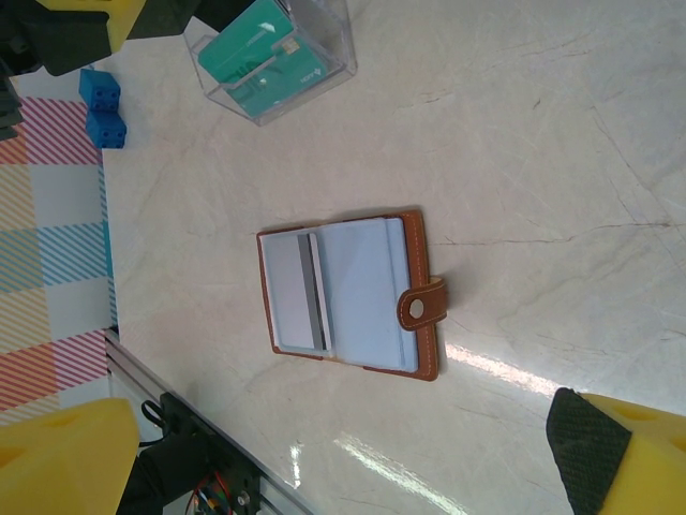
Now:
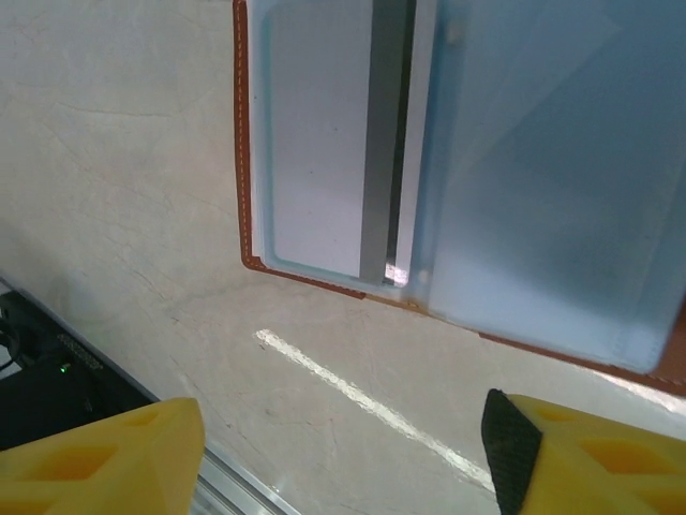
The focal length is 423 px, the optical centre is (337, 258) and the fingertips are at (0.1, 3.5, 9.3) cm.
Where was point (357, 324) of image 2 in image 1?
[324, 376]
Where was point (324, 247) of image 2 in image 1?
[299, 336]
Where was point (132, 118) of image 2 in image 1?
[224, 286]
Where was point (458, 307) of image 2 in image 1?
[351, 355]
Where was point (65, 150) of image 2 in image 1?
[195, 304]
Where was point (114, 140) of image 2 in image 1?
[217, 296]
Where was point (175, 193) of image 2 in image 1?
[244, 320]
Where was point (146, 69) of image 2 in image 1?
[228, 263]
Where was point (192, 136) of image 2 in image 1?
[248, 292]
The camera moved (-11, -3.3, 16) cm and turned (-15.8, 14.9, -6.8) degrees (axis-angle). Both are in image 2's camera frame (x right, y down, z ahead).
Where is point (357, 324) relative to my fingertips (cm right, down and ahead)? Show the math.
In image 1: (324, 376)
Lens distortion: small
Corrected for the turn = (324, 376) rotated by (15.8, -14.9, 6.8) degrees = (205, 250)
Disparity in x = 205 - 357 = -152 px
Pixels from centre = 205 - 337 = -132 px
Depth = (focal length * move right - pixels from centre * move ahead) / disparity = (423 * (-11) - (-132) * 16) / (-152) = (-4653 - (-2112)) / (-152) = -2541 / (-152) = 16.7 cm
Right of the camera = (x - centre x) * depth / focal length = (357 - 337) * 16.7 / 423 = 0.8 cm
Down from the camera = (y - centre y) * depth / focal length = (324 - 258) * 16.7 / 423 = 2.6 cm
Offset = (right, down, depth) - fingertips = (0.8, 2.6, 16.7) - (0.1, 3.5, 9.3) = (0.7, -0.9, 7.4) cm
Between the fingers? no
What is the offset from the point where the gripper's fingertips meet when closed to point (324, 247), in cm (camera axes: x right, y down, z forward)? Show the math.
In image 1: (299, 336)
Lens distortion: small
Corrected for the turn = (299, 336) rotated by (15.8, -14.9, 6.8) degrees = (181, 207)
Disparity in x = 181 - 324 = -143 px
Pixels from centre = 181 - 337 = -156 px
Depth = (focal length * move right - pixels from centre * move ahead) / disparity = (423 * (-11) - (-156) * 16) / (-143) = (-4653 - (-2496)) / (-143) = -2157 / (-143) = 15.1 cm
Right of the camera = (x - centre x) * depth / focal length = (324 - 337) * 15.1 / 423 = -0.5 cm
Down from the camera = (y - centre y) * depth / focal length = (247 - 258) * 15.1 / 423 = -0.4 cm
Offset = (right, down, depth) - fingertips = (-0.5, -0.4, 15.1) - (0.1, 3.5, 9.3) = (-0.6, -3.9, 5.8) cm
Between the fingers? no
